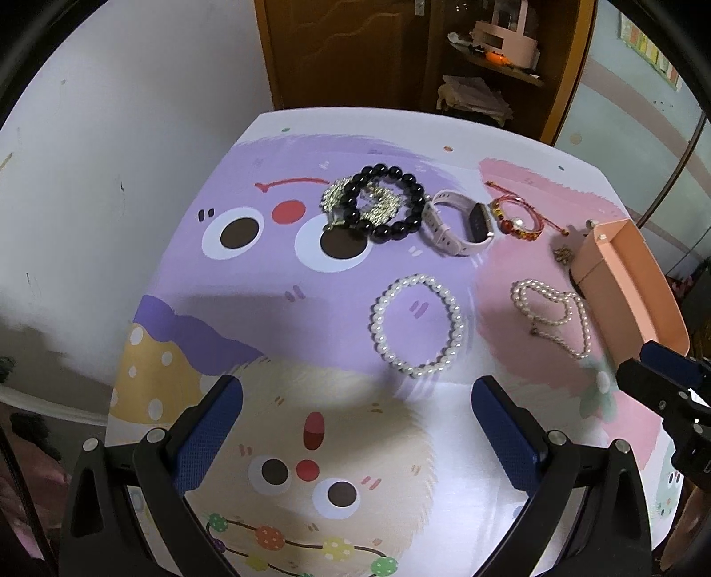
the point at x=445, y=209 z-depth	9.8 inches
nearer the camera, the point at x=308, y=148 or the point at x=150, y=270	The point at x=308, y=148
the point at x=579, y=256 depth (from camera)	7.9 inches
